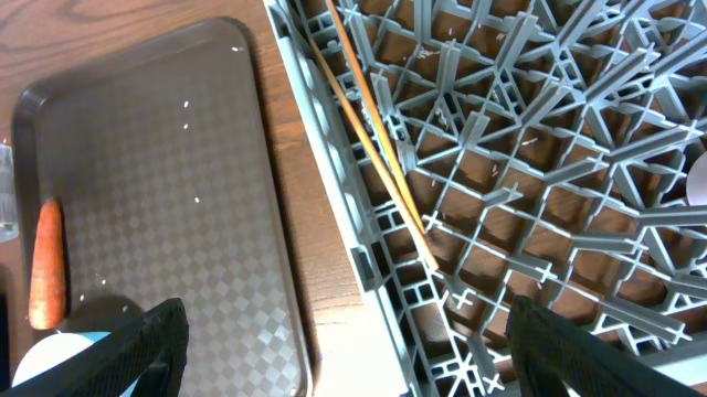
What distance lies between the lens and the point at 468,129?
28.5cm

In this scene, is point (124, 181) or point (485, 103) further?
point (124, 181)

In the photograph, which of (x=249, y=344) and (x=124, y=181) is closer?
(x=249, y=344)

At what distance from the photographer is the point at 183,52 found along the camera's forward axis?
0.389 meters

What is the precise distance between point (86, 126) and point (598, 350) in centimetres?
49.8

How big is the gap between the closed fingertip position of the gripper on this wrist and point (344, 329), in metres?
0.251

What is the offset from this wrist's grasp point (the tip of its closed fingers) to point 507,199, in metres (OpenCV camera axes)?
(0.112, -0.033, 0.159)

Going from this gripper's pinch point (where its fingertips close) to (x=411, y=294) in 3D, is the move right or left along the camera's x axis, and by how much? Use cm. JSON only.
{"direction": "right", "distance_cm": 5.3}

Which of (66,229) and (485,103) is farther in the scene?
(66,229)

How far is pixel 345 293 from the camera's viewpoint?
33.3 cm

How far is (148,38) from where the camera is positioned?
403 mm

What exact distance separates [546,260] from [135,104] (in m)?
0.437

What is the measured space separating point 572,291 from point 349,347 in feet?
0.641

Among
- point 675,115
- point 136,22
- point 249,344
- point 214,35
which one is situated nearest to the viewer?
point 675,115

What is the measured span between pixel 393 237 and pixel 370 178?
58mm

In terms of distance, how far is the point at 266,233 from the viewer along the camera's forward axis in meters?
0.350

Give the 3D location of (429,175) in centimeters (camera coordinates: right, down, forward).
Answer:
(6.9, -1.8, 31.1)

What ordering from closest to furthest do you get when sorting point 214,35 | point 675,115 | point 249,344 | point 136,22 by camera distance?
point 675,115, point 249,344, point 214,35, point 136,22

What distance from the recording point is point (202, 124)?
375 mm

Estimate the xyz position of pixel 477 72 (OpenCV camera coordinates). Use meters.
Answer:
(0.111, -0.108, 0.309)

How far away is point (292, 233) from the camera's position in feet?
1.142

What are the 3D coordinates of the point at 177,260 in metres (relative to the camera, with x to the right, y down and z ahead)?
(-0.177, 0.066, 0.366)

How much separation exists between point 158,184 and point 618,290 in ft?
1.438

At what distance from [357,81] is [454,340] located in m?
0.239

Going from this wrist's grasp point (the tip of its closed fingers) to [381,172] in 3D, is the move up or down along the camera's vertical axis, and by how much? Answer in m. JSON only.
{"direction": "up", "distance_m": 0.056}

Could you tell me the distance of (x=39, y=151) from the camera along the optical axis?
16.39 inches

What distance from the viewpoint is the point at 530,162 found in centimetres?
30.7
